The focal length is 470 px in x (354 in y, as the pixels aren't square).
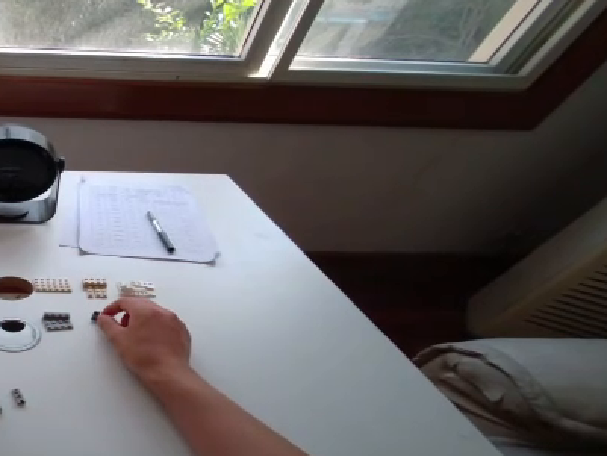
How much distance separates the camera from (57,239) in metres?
0.670

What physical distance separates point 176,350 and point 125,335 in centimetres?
5.4

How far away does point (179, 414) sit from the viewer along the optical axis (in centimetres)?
41.9

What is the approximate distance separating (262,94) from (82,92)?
51.7 cm

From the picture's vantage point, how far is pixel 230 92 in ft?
5.111

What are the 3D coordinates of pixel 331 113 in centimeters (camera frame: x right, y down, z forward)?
(6.8, -46.8, 184.6)

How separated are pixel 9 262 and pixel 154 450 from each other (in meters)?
0.370

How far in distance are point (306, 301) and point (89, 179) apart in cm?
47.8

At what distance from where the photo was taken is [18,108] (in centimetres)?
144.2

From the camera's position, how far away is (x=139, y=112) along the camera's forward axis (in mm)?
1635

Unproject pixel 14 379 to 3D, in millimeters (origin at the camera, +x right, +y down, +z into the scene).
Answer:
(-250, 199, 405)

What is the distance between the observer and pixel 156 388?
439 mm

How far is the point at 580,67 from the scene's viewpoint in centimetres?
199.4

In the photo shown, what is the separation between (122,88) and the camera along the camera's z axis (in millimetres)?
1473

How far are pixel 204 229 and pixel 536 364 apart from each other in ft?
2.545

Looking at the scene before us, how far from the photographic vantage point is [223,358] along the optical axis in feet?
1.834

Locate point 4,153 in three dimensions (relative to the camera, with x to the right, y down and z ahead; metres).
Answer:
(-0.374, -0.158, 0.606)
